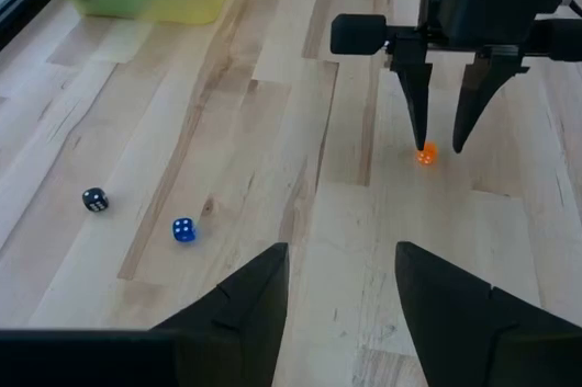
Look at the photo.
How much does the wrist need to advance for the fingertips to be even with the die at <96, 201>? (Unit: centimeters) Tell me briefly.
Roughly 15.8 centimeters ahead of the tips.
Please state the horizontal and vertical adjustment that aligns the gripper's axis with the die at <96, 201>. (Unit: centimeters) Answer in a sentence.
To line the gripper up with the die at <96, 201> in its own frame, it should move 17.8 centimeters to the left and 4.4 centimeters down.
